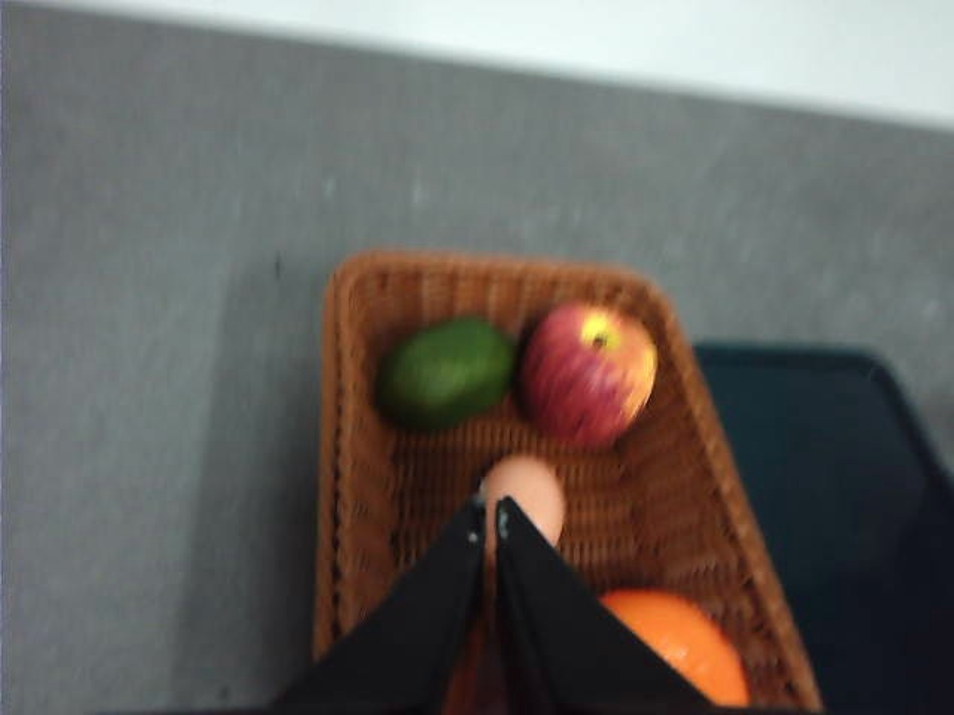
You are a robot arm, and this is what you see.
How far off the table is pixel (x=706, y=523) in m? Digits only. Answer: 0.05
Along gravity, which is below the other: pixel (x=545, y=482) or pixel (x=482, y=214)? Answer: pixel (x=482, y=214)
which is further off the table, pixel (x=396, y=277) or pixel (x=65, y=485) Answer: pixel (x=396, y=277)
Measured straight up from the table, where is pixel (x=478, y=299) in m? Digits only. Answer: 0.04
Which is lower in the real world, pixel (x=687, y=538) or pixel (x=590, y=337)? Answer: pixel (x=687, y=538)
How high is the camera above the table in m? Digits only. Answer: 0.34
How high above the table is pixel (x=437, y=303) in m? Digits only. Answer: 0.04
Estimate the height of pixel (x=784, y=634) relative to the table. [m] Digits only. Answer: 0.07
